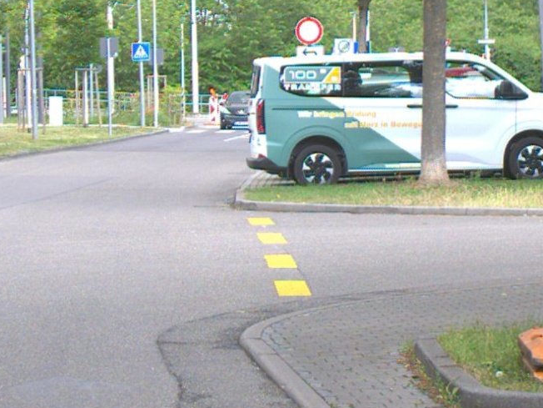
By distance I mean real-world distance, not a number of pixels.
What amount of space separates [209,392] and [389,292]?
689 centimetres

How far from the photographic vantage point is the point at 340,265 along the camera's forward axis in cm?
2462

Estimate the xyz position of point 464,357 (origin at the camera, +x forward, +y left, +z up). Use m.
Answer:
(15.05, -1.01, -0.80)

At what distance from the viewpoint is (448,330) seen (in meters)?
17.7

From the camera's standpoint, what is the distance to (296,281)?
22.7 metres

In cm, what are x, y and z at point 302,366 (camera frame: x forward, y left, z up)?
(1577, -17, -89)

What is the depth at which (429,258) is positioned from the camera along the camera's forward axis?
25219 mm

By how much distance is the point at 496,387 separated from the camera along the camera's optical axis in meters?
13.8

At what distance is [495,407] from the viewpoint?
13.2 m

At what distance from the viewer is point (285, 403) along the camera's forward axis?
1426cm

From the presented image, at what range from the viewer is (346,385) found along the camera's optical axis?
582 inches

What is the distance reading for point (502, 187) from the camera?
3642cm

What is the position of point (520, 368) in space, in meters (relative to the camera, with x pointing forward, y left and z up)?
(14.61, -1.26, -0.82)
